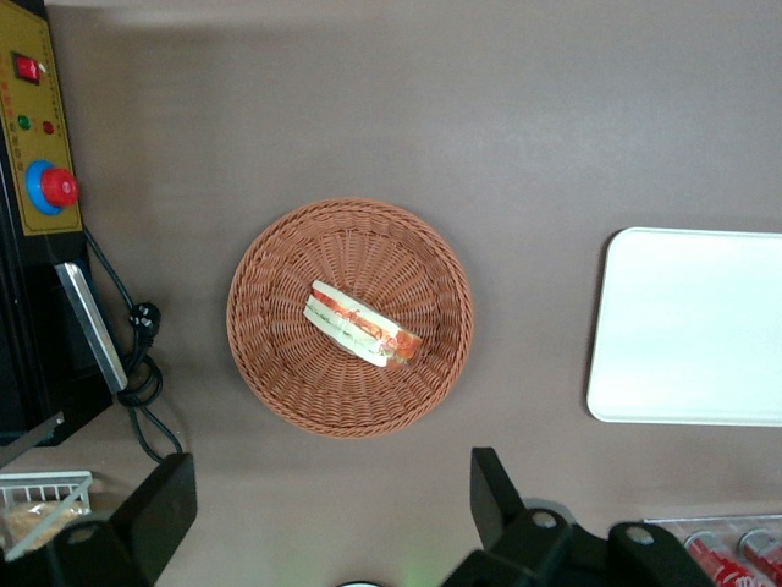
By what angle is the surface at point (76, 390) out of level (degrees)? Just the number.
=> 88
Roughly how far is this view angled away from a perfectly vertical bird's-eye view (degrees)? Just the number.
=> 11
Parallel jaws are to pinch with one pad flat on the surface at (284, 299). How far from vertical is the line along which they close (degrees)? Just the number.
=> 4
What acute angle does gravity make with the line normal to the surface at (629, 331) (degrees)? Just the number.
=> 0
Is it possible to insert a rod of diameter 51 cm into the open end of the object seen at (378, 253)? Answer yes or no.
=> no
